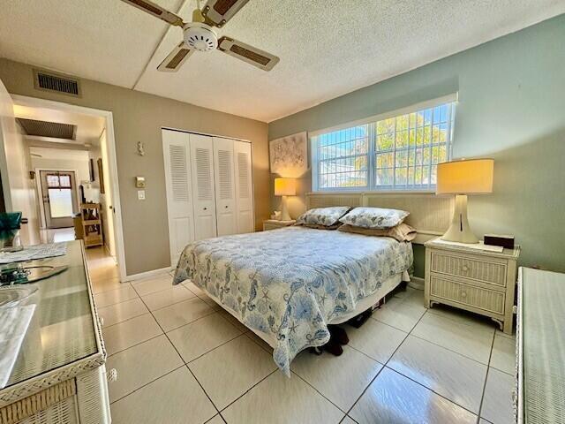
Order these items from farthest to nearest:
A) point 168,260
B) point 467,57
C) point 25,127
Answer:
1. point 25,127
2. point 168,260
3. point 467,57

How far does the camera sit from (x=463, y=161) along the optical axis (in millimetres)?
1986

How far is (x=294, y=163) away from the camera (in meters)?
3.98

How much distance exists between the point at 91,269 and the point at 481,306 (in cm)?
489

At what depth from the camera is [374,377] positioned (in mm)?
1428

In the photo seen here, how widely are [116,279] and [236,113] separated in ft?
10.1

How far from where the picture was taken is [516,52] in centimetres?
201

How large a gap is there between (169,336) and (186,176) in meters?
2.31

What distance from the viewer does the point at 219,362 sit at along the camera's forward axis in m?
1.59

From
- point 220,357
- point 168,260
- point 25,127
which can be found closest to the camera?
point 220,357

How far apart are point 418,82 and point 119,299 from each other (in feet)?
13.4

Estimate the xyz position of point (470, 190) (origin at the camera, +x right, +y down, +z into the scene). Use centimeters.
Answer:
(158, -18, 195)

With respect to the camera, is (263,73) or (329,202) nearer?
(263,73)

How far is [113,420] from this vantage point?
119 centimetres

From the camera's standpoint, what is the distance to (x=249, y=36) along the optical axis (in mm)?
2047

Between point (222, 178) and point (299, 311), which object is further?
point (222, 178)

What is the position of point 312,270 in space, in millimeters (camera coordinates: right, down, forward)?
(199, 384, 1521)

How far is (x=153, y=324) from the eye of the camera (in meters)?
2.06

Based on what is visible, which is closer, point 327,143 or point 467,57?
point 467,57

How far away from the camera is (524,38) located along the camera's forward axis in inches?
77.4

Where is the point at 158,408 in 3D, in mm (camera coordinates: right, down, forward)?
(-673, 1066, 1263)

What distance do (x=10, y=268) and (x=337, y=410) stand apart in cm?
179

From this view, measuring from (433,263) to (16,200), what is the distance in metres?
3.88
